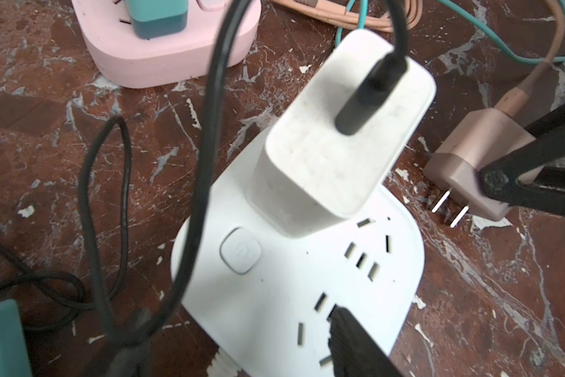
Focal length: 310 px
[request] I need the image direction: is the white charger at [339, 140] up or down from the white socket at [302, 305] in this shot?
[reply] Up.
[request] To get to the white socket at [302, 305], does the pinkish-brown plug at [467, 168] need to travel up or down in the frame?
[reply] Down.
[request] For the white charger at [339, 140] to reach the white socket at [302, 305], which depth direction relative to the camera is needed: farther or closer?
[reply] Farther.
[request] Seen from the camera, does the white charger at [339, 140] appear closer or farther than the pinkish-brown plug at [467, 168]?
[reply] Closer.
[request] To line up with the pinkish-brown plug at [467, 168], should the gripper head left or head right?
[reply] Right.
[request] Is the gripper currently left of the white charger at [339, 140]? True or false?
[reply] True.
